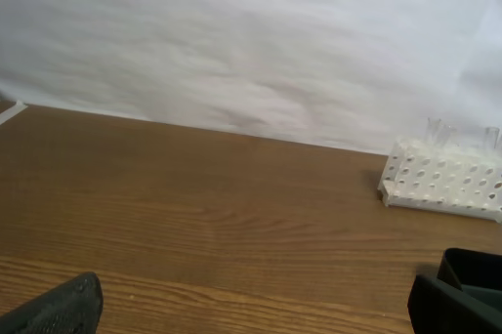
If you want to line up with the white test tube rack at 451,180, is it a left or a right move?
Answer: right
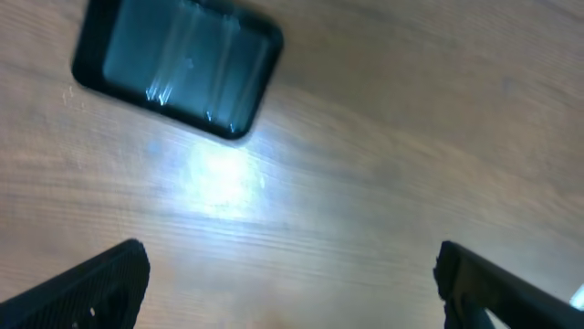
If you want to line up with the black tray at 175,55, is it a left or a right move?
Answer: left
